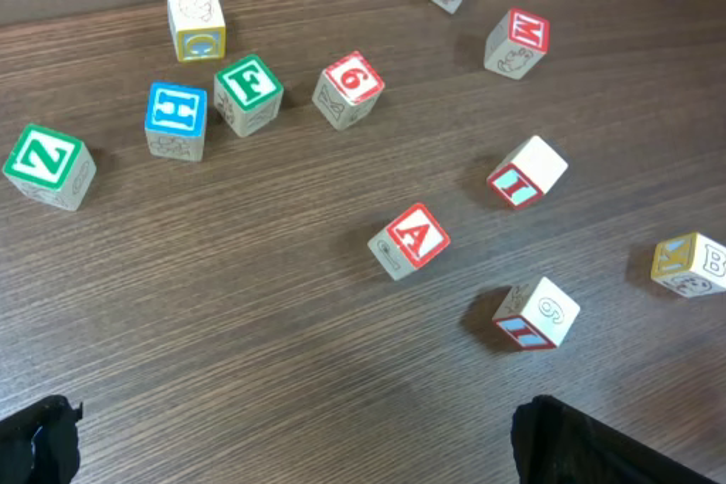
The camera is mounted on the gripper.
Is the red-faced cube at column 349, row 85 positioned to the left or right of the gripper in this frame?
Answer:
Pretty sure it's right.
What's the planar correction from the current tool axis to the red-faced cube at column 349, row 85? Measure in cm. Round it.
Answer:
It's 3 cm right and 4 cm up in the gripper's frame.
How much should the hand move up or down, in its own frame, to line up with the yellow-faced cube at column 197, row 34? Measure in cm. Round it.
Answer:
The gripper should go 7 cm up.
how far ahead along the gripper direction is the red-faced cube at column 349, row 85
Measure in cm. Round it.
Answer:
It's 22 cm.
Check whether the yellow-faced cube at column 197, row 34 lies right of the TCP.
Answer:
No
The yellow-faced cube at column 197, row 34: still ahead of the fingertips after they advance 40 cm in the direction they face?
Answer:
No
